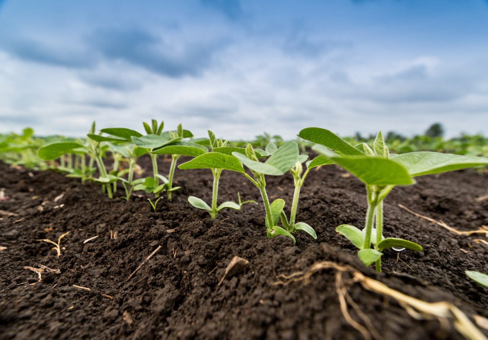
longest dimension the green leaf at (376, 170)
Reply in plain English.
About 0.052 m, I think.
